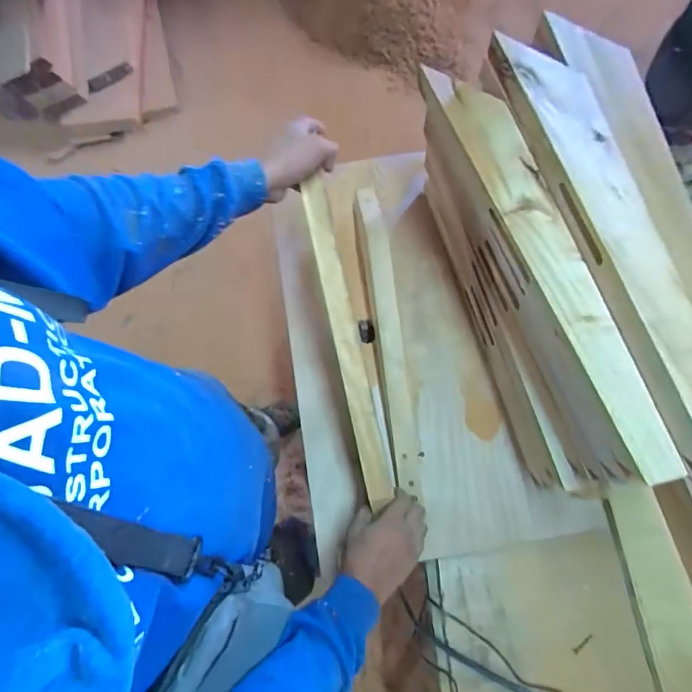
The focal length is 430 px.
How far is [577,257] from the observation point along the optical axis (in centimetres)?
47.2

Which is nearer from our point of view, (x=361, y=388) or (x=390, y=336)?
(x=361, y=388)

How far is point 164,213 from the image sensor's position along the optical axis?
43.1 centimetres

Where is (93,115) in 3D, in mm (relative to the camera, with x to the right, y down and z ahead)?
(-976, -890, 1642)

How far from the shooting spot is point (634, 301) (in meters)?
0.428

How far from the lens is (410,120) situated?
1913mm

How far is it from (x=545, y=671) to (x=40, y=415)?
69.2 cm

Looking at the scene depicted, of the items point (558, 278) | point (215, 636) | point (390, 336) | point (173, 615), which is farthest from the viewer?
point (390, 336)

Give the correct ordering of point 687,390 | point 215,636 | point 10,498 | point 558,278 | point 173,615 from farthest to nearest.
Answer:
1. point 558,278
2. point 687,390
3. point 215,636
4. point 173,615
5. point 10,498

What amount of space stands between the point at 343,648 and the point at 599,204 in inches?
21.16

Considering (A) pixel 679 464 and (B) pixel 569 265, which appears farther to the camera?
(B) pixel 569 265

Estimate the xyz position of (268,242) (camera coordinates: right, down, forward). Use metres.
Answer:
(-0.243, -0.327, 1.341)

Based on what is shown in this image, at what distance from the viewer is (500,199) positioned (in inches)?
19.85

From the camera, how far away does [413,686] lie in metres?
1.101

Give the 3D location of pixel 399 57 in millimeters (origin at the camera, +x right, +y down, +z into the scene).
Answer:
(230, -1241, 1832)

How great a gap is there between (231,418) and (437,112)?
474 millimetres

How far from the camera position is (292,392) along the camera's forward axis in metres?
1.430

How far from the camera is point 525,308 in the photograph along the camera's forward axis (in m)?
0.521

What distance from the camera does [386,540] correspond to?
50.2 centimetres

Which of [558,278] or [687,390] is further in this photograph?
[558,278]

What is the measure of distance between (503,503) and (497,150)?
0.485 meters

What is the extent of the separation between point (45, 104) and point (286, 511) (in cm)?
166.3

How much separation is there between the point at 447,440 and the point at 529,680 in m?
0.329
